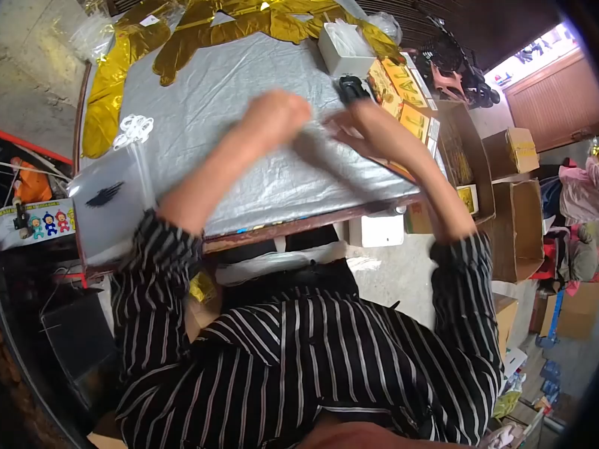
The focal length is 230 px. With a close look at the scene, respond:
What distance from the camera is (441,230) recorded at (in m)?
0.305

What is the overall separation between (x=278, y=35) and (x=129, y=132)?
425 millimetres

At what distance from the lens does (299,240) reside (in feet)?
2.134

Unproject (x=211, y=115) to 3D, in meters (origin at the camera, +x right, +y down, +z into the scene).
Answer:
(-0.175, -0.224, 0.408)

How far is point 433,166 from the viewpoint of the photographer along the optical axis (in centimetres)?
26.3

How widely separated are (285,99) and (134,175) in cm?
31.9

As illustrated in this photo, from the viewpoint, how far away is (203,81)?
0.408 meters

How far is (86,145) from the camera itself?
34.7 cm

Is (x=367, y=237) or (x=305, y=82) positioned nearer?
(x=305, y=82)

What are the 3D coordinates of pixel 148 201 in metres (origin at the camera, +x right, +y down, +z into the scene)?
(-0.280, -0.044, 0.363)

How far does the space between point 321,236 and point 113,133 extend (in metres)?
0.599

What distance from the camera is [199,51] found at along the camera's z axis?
405 mm

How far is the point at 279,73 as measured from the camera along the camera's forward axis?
0.432 metres

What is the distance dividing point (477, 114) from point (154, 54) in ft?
6.400

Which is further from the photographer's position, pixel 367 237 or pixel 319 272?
pixel 367 237

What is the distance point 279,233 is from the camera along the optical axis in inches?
15.85

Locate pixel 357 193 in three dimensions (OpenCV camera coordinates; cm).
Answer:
(11.5, -5.9, 43.9)

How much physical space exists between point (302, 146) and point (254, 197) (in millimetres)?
136

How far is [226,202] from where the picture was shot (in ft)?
1.331

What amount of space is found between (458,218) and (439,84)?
1.249 m
